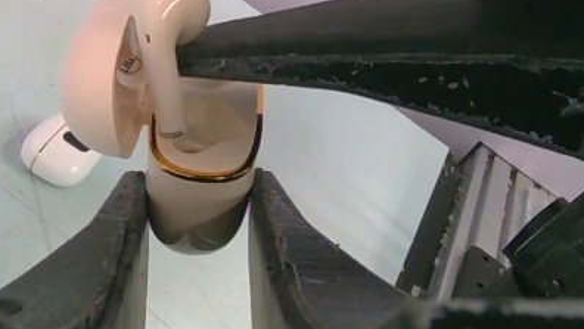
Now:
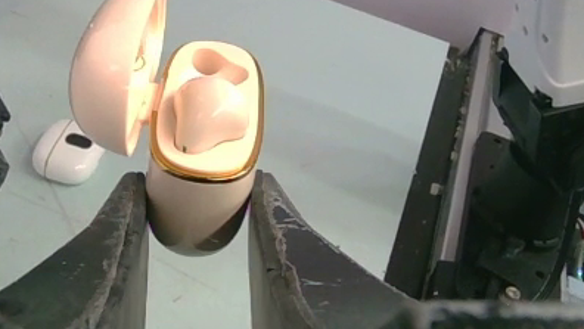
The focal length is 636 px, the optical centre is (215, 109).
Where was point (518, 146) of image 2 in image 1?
[523, 271]
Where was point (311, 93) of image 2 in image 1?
[313, 160]
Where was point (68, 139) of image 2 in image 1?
[66, 138]
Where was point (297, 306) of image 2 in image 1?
on the gripper
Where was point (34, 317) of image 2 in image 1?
on the gripper
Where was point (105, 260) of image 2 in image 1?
on the gripper
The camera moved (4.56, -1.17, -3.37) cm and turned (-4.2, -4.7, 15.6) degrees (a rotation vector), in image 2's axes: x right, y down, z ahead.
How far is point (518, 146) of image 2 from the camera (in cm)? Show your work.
In image 1: (523, 271)
Lens distortion: small
Corrected for the turn = (523, 271) rotated by (4.2, 4.7, -15.6) degrees = (613, 131)
Parallax in x = 613 - 518 = 95 px
Pixels from centre = 613 - 215 = 398 px
Depth = (focal length * move right - pixels from centre * move ahead) / parallax = (636 * 4.56 - 398 * (-3.37)) / 95 = (2900.16 - (-1341.26)) / 95 = 4241.42 / 95 = 44.6 cm
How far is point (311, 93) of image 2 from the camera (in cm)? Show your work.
In image 1: (313, 160)
Lens distortion: small
Corrected for the turn = (313, 160) rotated by (4.2, 4.7, -15.6) degrees = (370, 79)
Parallax in x = 370 - 311 = 59 px
Pixels from centre = 370 - 215 = 155 px
Depth = (focal length * move right - pixels from centre * move ahead) / parallax = (636 * 4.56 - 155 * (-3.37)) / 59 = (2900.16 - (-522.35)) / 59 = 3422.51 / 59 = 58.0 cm
